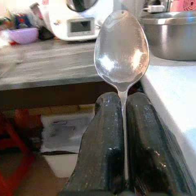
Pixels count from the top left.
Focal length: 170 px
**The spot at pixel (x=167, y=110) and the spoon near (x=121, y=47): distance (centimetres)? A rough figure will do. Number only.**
15

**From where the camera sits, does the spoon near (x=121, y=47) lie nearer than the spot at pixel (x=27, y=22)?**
yes

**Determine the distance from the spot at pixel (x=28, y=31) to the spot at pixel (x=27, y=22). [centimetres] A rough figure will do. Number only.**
16

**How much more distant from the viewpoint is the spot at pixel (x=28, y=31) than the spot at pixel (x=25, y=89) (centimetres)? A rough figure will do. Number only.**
42

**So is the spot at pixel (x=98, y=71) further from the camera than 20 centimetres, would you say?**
no

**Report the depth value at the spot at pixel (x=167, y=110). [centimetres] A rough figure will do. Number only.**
24

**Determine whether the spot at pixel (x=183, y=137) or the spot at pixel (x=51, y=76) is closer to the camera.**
spot at pixel (x=183, y=137)

